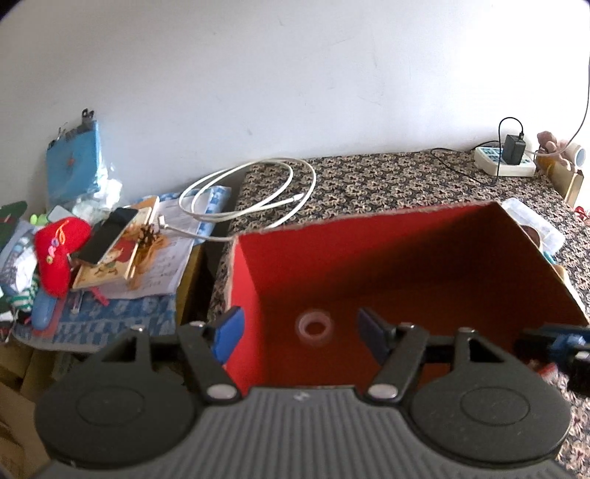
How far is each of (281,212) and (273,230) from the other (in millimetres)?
216

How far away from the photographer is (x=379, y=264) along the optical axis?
0.970 ft

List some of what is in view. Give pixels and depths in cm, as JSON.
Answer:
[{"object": "red box", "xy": [387, 265], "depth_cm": 29.8}, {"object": "patterned table", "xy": [387, 177], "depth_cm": 52.4}]

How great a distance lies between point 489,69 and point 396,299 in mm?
615

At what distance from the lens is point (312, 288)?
12.16 inches

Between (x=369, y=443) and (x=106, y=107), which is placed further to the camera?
(x=106, y=107)

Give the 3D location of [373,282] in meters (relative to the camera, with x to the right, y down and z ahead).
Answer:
(0.082, 0.043, 0.312)

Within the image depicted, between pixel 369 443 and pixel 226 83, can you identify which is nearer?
pixel 369 443

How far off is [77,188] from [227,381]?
727 mm

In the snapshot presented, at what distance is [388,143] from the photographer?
1.969ft

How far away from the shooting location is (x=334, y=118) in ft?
1.839

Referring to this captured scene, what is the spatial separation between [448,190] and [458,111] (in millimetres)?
249

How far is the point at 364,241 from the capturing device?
0.274m

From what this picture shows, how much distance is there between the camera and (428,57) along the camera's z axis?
45.5cm

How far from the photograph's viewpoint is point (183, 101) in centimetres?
50.9

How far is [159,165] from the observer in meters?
0.602

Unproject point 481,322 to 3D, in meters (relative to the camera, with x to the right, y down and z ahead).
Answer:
(0.212, 0.092, 0.267)
